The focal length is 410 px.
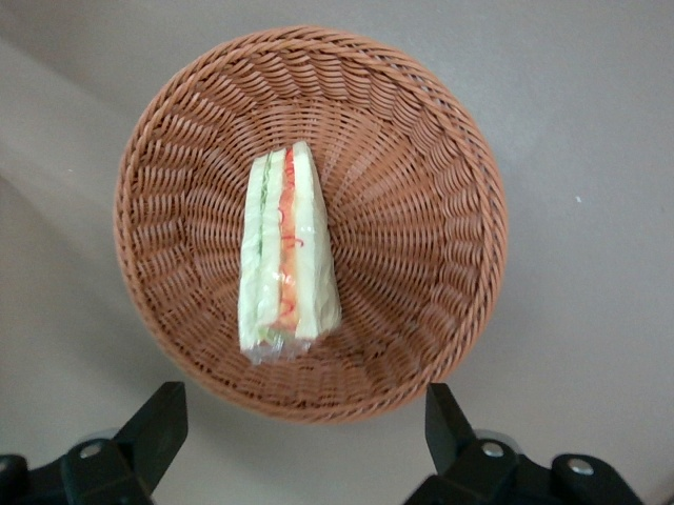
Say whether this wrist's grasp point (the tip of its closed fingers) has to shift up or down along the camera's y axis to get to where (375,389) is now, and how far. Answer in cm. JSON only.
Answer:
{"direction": "down", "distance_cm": 5.2}

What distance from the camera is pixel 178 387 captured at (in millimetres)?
141

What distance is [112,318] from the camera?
0.400m

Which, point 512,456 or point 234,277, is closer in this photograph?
point 512,456

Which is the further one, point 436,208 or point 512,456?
point 436,208

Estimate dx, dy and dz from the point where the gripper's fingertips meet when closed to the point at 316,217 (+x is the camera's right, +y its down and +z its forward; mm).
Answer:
(-3, -79, 107)

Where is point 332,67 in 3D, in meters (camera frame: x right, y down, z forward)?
(-0.005, -0.130, 0.277)

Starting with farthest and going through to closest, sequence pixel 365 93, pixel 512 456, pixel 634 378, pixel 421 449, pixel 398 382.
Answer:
pixel 421 449 → pixel 634 378 → pixel 398 382 → pixel 365 93 → pixel 512 456

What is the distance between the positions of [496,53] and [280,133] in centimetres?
17.0

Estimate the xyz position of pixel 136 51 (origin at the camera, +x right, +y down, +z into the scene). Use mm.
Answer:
(-167, -170, 334)

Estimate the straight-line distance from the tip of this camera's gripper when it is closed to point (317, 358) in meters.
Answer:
0.201

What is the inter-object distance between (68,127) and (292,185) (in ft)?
0.761

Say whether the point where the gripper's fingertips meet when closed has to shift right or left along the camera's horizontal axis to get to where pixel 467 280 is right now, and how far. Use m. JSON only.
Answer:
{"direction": "right", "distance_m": 0.105}

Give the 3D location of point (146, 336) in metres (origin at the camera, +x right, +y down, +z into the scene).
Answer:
(-0.189, 0.077, 0.399)

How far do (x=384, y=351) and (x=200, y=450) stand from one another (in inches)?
9.25

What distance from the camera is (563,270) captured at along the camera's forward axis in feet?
1.069

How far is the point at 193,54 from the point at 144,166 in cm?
10.2

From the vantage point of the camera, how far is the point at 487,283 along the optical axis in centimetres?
27.9

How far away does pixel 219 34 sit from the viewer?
12.65 inches

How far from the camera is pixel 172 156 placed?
1.041 feet

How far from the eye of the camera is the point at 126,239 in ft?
1.036

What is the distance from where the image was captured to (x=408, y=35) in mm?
302

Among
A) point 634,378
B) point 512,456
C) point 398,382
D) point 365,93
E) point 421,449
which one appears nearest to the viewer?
point 512,456

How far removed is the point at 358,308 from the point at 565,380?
188mm

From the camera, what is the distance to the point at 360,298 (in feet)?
1.124

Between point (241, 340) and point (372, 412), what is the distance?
0.134 metres
